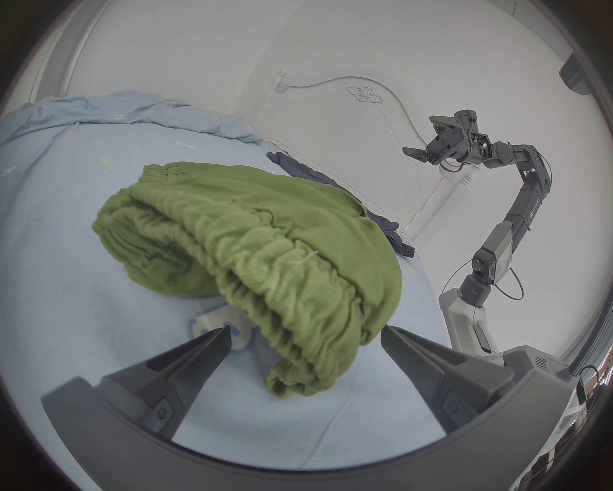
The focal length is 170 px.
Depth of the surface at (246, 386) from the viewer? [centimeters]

7.1 centimeters

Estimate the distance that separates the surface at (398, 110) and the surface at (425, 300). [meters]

0.913 meters

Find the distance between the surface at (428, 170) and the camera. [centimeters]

65.8 centimeters

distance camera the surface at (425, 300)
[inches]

11.9 inches

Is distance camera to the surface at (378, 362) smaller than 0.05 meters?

no

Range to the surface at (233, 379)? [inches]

2.8 inches

